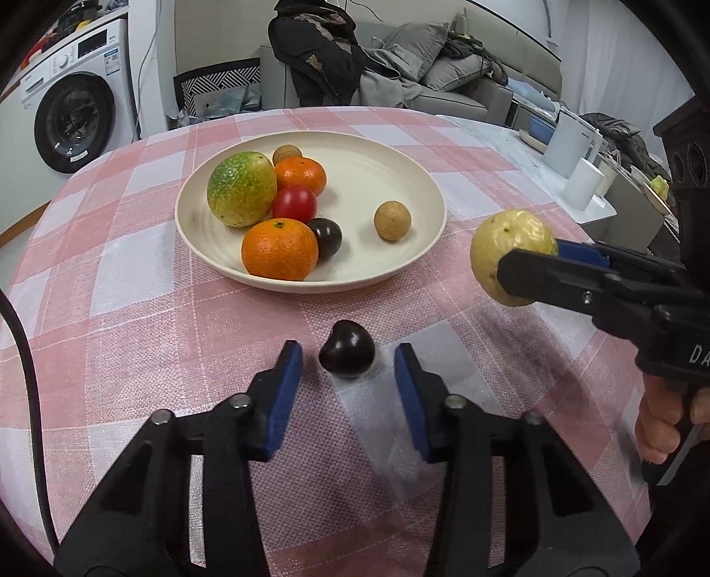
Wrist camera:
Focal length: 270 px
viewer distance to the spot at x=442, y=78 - 112.8cm
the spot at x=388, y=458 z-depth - 10.2cm
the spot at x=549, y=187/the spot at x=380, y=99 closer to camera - The spot at x=549, y=187
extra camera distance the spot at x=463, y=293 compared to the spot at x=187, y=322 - 3.5cm
